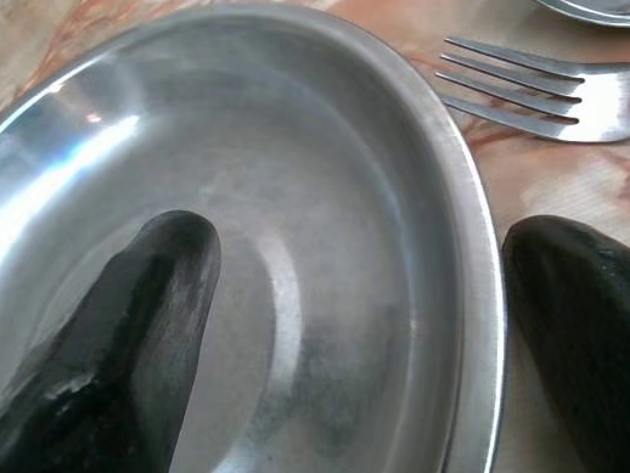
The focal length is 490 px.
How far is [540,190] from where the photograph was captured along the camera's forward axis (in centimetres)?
10.7

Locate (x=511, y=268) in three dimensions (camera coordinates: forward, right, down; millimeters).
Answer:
(96, 39, 6)

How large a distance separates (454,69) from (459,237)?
0.074m

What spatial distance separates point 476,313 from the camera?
0.071 metres

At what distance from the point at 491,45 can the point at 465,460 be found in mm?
108

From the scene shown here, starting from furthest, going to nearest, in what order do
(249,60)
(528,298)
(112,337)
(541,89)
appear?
1. (249,60)
2. (541,89)
3. (528,298)
4. (112,337)

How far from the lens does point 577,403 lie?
0.234 ft

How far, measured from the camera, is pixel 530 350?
89 millimetres

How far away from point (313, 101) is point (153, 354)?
0.086 metres

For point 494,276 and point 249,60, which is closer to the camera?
point 494,276

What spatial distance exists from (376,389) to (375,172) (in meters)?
0.050

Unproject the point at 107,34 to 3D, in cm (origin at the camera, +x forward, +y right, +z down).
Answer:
(25.0, -10.6, -10.3)

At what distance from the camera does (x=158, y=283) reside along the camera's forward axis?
0.072 meters

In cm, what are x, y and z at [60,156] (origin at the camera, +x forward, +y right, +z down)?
(17.2, -8.9, -2.8)

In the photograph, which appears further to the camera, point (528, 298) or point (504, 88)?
point (504, 88)

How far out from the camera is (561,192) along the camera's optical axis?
10.5 cm

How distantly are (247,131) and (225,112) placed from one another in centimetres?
1.1

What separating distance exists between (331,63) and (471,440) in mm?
90

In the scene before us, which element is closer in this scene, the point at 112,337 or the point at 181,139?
the point at 112,337

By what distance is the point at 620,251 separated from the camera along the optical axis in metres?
0.075

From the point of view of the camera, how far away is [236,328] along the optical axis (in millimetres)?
126

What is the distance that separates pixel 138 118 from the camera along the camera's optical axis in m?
0.167

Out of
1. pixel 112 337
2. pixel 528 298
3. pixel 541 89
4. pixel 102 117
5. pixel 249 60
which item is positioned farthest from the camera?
pixel 102 117
